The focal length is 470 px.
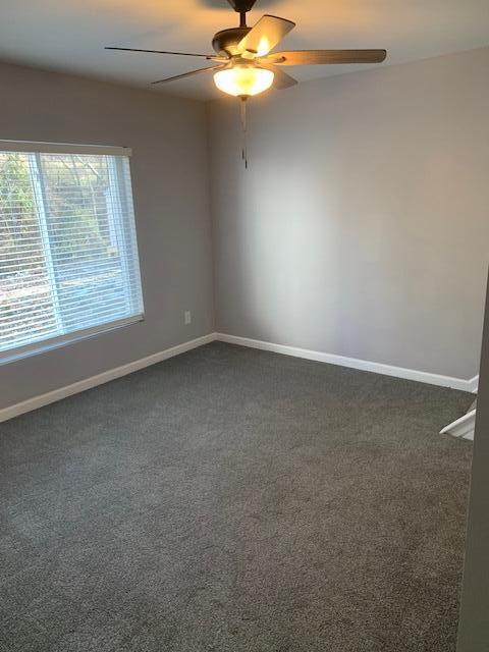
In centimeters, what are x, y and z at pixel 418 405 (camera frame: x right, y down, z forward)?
(124, 57, 337)

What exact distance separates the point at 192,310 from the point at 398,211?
2.16m

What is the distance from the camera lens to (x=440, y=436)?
294cm

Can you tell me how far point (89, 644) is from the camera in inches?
64.6

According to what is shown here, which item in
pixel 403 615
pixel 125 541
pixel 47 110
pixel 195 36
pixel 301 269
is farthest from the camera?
pixel 301 269

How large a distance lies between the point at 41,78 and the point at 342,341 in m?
3.05

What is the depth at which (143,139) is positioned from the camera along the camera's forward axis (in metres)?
3.95

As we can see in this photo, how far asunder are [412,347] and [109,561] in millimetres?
2733

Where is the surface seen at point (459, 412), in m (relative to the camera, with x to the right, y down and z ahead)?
(1.48, 0.59, 3.23)

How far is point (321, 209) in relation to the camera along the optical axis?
3.97 metres

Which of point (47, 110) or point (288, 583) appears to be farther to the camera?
point (47, 110)

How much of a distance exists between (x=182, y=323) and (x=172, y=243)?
78 centimetres

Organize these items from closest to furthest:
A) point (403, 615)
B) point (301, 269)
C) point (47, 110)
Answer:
point (403, 615) < point (47, 110) < point (301, 269)

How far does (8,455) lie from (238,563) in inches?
66.5

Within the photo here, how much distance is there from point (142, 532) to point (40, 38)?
2619 mm

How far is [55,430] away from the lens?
318 centimetres

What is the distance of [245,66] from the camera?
215cm

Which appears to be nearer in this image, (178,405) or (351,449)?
(351,449)

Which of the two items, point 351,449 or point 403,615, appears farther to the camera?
point 351,449

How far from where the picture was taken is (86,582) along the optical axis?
6.28 feet

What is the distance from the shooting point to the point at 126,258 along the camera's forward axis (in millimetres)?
4031

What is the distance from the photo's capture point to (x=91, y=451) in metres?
2.91

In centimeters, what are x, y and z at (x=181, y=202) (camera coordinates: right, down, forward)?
(-58, -115, 439)
